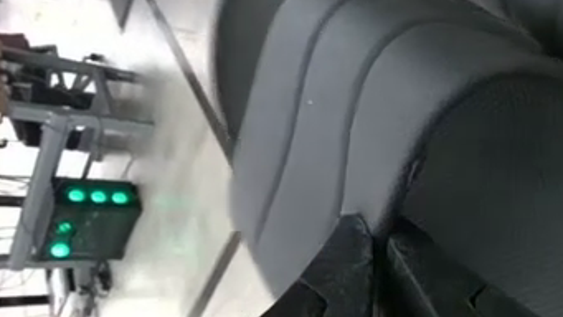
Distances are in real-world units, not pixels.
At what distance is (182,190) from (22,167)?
101.0 cm

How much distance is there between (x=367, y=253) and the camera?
0.084 metres

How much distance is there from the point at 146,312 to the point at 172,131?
98.9 cm

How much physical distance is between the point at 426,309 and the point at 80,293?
12.277 feet

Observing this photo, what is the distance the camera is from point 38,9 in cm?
382.9

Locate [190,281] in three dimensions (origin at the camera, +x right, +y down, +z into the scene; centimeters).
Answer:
(-42.3, 58.1, 258.0)

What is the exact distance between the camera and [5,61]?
314.3cm

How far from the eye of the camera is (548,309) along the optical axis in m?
0.131

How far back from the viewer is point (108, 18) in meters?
3.863

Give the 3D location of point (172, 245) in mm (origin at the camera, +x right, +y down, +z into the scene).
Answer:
(-544, 438, 2765)

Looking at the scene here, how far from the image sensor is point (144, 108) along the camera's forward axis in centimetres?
322.7

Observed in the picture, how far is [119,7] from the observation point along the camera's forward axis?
3.716m

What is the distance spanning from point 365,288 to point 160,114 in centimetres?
303.4

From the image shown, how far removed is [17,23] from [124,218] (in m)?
1.668

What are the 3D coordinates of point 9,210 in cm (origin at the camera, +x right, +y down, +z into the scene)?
(-152.5, 29.2, 313.4)

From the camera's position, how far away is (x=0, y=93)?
2950 mm

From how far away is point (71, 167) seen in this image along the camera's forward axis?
10.905 ft
